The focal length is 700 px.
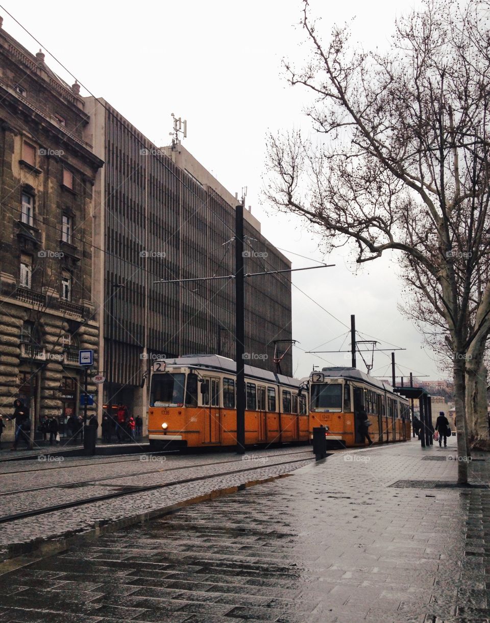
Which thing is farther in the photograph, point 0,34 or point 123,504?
point 0,34

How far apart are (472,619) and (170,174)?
5976cm

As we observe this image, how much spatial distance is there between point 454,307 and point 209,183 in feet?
210

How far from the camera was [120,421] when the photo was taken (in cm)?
3394

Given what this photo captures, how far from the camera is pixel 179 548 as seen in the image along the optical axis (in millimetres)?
5738

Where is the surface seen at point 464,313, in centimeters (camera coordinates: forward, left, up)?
(1167, -365, -3)

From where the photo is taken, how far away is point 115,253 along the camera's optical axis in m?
49.4

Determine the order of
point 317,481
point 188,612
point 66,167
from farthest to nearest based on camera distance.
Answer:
point 66,167, point 317,481, point 188,612

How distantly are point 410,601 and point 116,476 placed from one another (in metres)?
9.99

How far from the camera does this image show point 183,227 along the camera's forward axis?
63.3 meters

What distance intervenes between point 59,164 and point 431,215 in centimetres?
2575

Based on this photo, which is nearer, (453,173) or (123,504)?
(123,504)

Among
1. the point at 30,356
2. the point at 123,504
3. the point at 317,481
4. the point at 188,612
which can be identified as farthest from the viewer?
the point at 30,356

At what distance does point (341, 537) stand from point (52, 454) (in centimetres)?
1555

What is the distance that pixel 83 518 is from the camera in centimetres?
770

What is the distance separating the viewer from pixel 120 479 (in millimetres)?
12562

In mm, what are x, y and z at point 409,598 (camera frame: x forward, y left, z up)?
(4172, -976, -1708)

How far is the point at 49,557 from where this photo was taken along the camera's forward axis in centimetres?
547

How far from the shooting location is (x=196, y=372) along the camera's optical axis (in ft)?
70.8

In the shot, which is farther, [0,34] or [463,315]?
[0,34]

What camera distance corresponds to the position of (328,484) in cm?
1105

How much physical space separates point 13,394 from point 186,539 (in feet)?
85.8

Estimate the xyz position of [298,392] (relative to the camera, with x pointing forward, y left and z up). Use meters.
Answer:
(32.53, -2.47, -3.74)
